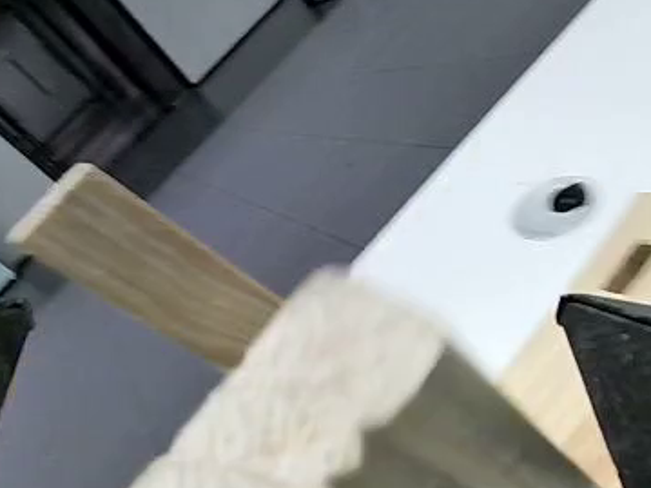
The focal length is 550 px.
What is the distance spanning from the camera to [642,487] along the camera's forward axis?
0.074 m

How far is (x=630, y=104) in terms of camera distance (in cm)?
47.2

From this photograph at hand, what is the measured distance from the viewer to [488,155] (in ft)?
1.865

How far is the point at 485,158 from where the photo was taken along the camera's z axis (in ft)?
1.865

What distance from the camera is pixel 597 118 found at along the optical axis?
0.489 meters

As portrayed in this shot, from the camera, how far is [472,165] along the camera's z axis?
57.4 cm

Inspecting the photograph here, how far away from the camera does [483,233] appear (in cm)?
47.8

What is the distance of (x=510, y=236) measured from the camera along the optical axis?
44.9 cm
